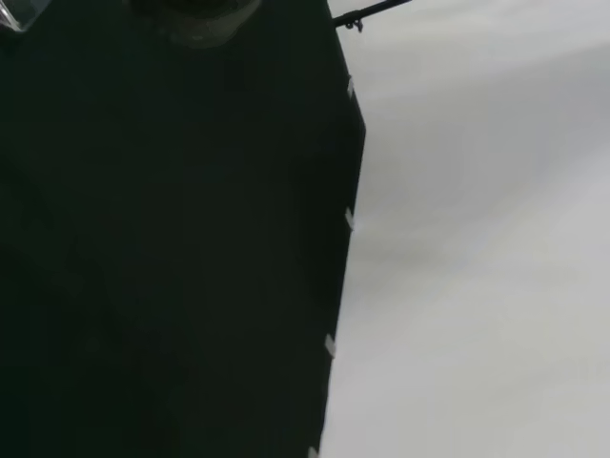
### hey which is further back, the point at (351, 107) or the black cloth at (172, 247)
The point at (351, 107).

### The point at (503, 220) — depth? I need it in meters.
About 0.930 m.

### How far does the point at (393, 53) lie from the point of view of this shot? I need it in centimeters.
About 126.2 cm.

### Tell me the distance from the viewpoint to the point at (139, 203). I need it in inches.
About 18.8 in.

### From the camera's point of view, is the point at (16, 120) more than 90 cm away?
Nope.

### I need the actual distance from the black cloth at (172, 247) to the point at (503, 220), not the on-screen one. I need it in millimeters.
About 598 mm.

